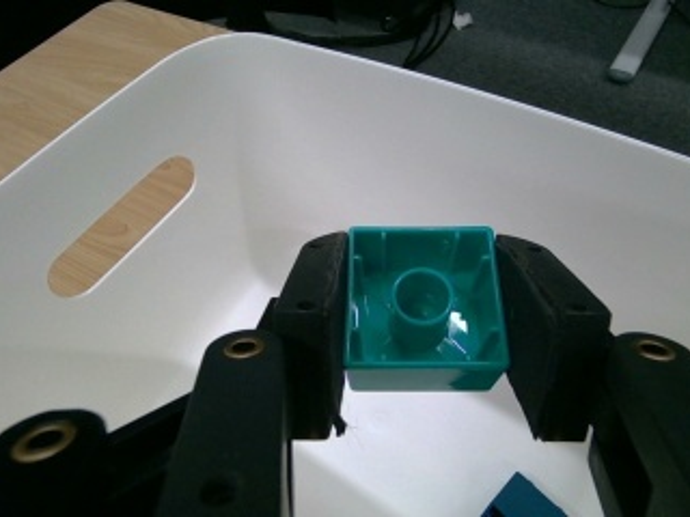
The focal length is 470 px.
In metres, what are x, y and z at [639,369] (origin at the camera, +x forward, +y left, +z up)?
(0.062, -0.041, -0.015)

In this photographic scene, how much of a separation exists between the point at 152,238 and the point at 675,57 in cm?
170.6

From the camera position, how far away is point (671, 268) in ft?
0.525

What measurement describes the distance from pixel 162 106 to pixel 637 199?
0.195 m

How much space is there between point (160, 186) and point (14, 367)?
211 millimetres

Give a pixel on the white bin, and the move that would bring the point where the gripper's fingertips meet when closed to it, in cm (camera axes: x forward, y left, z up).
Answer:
(195, 119), offset (11.5, 8.8, 7.2)

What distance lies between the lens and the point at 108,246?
35.4cm

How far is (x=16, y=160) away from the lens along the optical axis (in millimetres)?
429

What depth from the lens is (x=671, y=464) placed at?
0.158 feet

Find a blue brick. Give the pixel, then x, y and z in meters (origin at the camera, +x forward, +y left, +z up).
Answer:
(525, 496), at (0.203, -0.081, -0.107)

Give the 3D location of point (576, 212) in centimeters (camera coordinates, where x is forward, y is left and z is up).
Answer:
(17.1, -8.8, 1.8)

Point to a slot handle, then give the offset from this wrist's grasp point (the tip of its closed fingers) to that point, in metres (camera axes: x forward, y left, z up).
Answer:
[121, 227], offset (0.251, 0.183, 0.030)

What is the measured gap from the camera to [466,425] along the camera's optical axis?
242 mm

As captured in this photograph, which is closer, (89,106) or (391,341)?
(391,341)

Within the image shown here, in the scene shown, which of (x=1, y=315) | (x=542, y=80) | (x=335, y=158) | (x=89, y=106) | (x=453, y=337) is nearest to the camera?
(x=453, y=337)

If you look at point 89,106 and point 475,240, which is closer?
point 475,240

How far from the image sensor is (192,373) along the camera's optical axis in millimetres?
279

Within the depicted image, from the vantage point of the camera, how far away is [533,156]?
6.56 inches

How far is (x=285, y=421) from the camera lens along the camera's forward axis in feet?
0.194

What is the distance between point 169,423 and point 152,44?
1.734 feet

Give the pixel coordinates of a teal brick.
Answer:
(423, 309)
